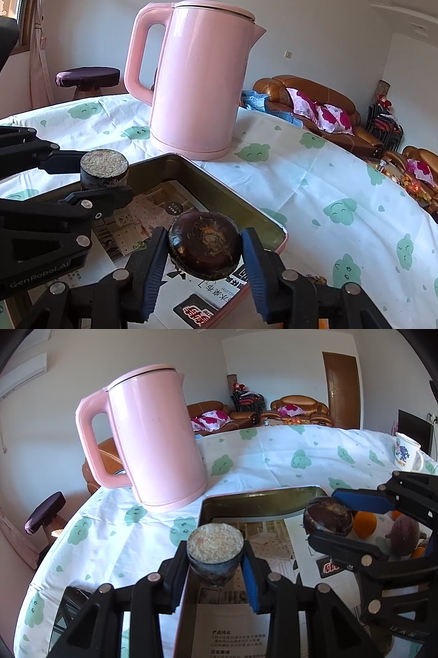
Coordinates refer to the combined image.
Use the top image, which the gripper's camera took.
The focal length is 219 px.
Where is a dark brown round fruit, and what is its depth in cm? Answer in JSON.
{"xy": [205, 244], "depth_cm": 10.6}
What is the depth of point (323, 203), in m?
0.292
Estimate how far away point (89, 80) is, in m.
1.508
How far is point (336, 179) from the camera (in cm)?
30.7
